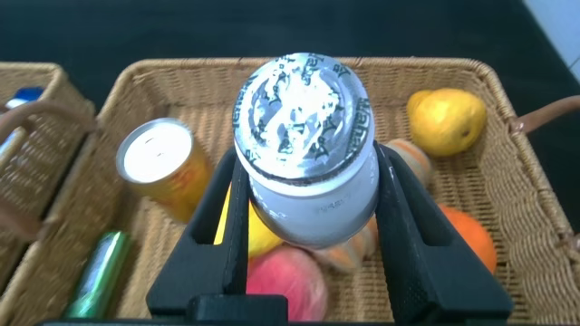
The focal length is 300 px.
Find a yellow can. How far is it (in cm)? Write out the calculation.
Position in the image: (164, 166)
Endpoints: (145, 195), (191, 132)
Apparent size = sqrt((191 - 145)^2 + (195 - 132)^2) = 78 px
Real size ≈ 6.1 cm
Depth = focal length * real size / apparent size = 300 * 6.1 / 78 = 23.5 cm
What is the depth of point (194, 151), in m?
0.240
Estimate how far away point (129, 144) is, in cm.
23.8
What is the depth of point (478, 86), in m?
0.312
